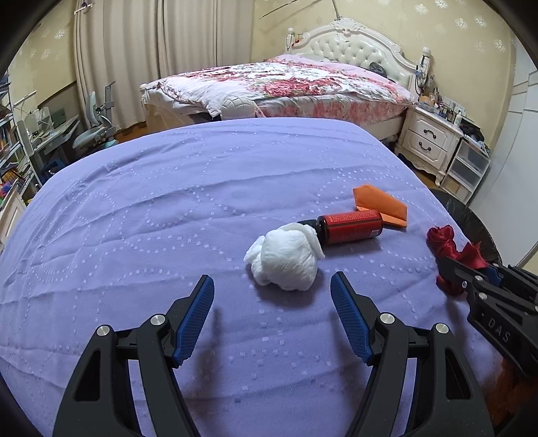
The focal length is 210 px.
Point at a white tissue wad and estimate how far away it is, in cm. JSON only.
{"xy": [284, 257], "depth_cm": 11.6}
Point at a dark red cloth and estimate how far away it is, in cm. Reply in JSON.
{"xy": [439, 238], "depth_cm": 14.5}
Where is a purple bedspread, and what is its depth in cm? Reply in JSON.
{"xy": [118, 237], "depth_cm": 15.6}
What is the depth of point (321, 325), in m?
0.12
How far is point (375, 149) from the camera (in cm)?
28.3
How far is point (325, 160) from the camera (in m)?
0.25
